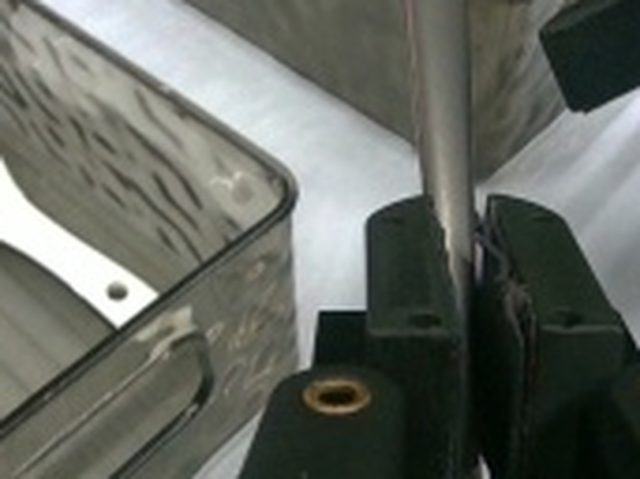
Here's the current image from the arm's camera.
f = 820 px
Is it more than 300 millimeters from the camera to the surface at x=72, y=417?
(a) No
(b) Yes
a
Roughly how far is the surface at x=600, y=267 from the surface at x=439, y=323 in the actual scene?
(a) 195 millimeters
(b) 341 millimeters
a
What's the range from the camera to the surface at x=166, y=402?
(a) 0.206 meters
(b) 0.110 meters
a
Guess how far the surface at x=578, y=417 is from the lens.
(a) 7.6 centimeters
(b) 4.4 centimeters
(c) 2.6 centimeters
a
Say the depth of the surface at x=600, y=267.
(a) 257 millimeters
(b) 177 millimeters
a
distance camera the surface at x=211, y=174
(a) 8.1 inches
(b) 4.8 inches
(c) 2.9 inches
a
